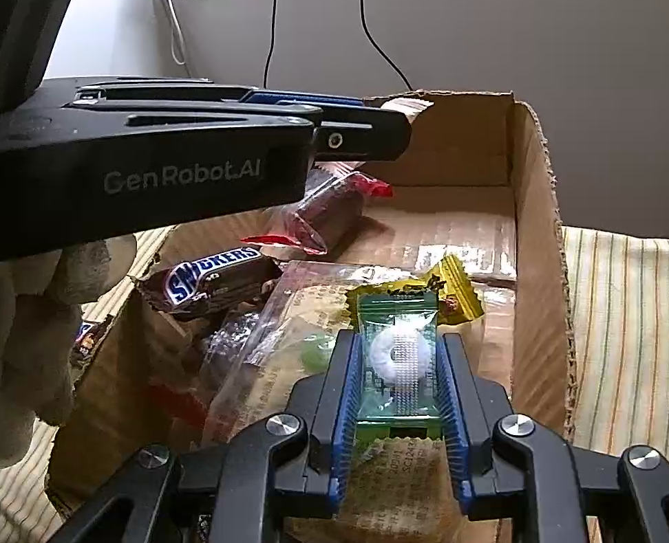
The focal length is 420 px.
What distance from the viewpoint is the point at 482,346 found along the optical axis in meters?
0.179

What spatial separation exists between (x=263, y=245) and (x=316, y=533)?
0.143m

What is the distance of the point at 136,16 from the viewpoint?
21.05 inches

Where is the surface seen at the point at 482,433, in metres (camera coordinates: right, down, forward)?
(0.028, 0.033, 0.077)

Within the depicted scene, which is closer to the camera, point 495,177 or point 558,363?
point 558,363

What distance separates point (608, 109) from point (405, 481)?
1.575ft

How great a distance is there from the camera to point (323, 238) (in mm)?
227

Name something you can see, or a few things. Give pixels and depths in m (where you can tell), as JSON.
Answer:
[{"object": "green candy", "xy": [398, 361], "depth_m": 0.118}, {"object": "box", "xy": [536, 244]}]

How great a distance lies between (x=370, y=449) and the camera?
0.420ft

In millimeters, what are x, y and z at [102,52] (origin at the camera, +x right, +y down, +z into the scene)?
(-363, -313, 508)

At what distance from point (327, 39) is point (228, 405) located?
488 mm

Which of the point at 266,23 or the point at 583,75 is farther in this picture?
the point at 266,23

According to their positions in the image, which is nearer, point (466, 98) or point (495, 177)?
point (466, 98)

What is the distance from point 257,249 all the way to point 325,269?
0.157ft

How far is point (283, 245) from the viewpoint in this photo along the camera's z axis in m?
0.217

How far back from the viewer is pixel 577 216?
526 mm

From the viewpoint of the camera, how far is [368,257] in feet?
0.769

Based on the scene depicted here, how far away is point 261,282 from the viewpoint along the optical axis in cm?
19.8
